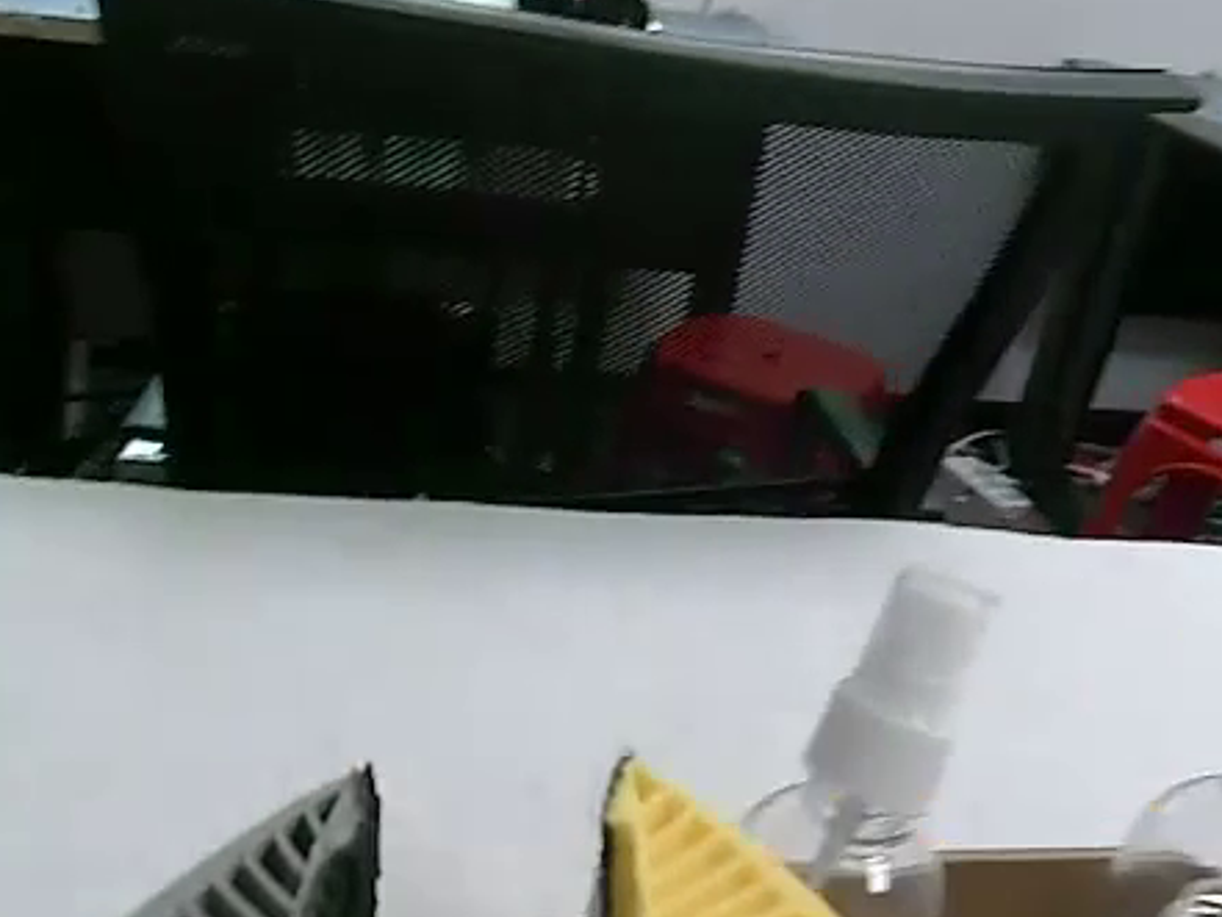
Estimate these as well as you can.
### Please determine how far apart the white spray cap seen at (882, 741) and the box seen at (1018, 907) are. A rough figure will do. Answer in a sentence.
Measured in 3D, the distance from the white spray cap seen at (882, 741) to the box seen at (1018, 907) is 5 inches.

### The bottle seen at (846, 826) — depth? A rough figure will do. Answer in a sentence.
From the lens, the bottle seen at (846, 826) is about 9 inches away.

